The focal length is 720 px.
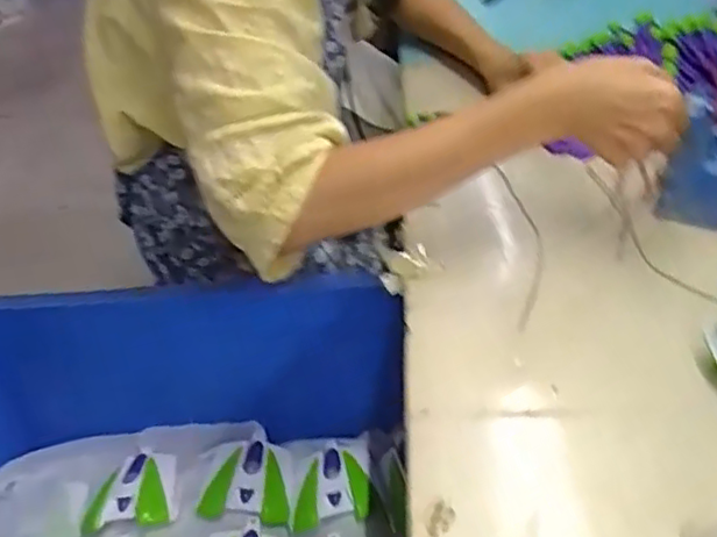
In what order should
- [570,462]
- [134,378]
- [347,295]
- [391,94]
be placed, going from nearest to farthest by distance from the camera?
1. [570,462]
2. [347,295]
3. [134,378]
4. [391,94]

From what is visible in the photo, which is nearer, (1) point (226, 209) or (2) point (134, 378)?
(1) point (226, 209)

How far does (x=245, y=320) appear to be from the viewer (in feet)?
2.31

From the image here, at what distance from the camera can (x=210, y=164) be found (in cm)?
54.9

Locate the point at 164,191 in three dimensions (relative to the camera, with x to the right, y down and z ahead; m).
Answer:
(-0.194, -0.077, 0.736)

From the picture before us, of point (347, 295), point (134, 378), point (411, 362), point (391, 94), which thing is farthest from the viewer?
point (391, 94)

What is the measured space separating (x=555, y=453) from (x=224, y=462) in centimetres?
42.9

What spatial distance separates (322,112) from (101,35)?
0.22 metres

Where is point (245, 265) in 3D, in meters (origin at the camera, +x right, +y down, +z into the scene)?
(-0.118, -0.002, 0.761)

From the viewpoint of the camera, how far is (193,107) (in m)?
0.55

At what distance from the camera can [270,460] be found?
76.0cm

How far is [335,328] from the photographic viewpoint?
70.1 cm

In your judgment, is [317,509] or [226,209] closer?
[226,209]

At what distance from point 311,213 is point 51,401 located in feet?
1.31

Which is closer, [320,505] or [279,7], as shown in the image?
[279,7]

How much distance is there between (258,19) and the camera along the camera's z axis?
1.779 ft

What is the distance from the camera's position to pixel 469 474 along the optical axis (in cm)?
44.0

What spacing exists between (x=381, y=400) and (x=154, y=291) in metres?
0.26

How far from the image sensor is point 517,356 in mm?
504

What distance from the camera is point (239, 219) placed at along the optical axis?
540 mm

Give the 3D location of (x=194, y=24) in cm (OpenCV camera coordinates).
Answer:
(-11.9, -17.8, 53.8)

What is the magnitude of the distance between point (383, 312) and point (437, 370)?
0.562 feet

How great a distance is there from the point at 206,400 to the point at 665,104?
20.97 inches
